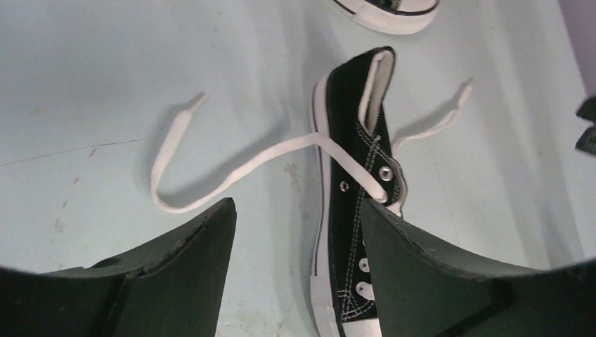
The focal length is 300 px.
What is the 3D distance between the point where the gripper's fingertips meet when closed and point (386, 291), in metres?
0.06

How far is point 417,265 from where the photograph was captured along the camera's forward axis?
7.8cm

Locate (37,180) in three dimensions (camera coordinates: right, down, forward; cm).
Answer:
(-15.2, 0.7, 17.4)

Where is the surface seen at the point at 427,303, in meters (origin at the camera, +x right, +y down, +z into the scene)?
(0.030, 0.032, 0.072)

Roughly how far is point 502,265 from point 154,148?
20.2 cm

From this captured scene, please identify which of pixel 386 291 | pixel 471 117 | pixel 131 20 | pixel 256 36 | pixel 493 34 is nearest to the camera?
pixel 386 291

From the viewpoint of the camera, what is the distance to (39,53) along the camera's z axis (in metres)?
0.18

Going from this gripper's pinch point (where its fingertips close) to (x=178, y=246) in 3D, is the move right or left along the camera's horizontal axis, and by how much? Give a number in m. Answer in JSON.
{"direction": "left", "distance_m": 0.033}

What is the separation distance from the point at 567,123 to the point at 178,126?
58.9 cm

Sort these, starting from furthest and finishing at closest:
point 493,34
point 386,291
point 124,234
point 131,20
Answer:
1. point 493,34
2. point 131,20
3. point 124,234
4. point 386,291

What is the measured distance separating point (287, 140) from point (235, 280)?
11.5 cm

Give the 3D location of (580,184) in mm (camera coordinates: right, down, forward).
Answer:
(444, 24, 473)

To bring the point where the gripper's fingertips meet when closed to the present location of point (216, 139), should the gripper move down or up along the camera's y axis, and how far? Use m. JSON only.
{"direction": "up", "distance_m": 0.040}

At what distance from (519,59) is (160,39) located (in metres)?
0.49

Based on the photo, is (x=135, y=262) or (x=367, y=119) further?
(x=367, y=119)

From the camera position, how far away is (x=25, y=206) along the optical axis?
17.0 centimetres

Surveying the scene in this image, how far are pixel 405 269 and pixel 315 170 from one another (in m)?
0.17

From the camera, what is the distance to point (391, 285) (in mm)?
99

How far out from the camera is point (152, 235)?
0.643ft

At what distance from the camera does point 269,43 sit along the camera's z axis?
25.8cm

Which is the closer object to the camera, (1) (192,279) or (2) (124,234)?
(1) (192,279)

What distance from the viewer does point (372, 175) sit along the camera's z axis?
20.7 centimetres

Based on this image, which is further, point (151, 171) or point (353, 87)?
point (353, 87)

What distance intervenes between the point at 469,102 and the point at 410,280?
0.36 m

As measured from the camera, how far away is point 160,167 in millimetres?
204

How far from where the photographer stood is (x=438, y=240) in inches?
3.67

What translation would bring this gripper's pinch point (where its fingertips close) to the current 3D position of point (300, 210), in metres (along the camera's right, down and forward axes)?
(0.003, 0.016, 0.097)
